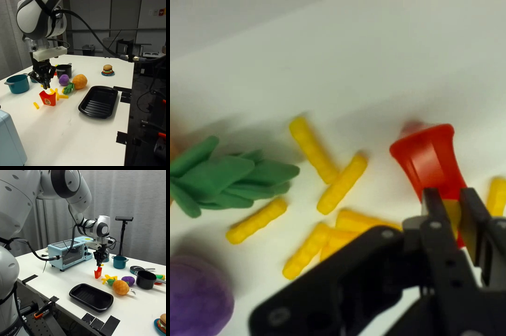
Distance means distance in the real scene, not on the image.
(1) I'd like to know the distance between the spot at (x=232, y=188) and the spot at (x=441, y=23). Round it.
Solution: 7 inches.
(2) Of the spot at (x=370, y=224) and the spot at (x=232, y=188), which has the smaller depth?
Solution: The spot at (x=232, y=188).
(3) Given the spot at (x=288, y=217) and the spot at (x=441, y=23), return the one closer to the camera.
Solution: The spot at (x=441, y=23).
(4) Checking: how far is the spot at (x=201, y=25) from the spot at (x=288, y=217)? Round it.
Solution: 6 inches.
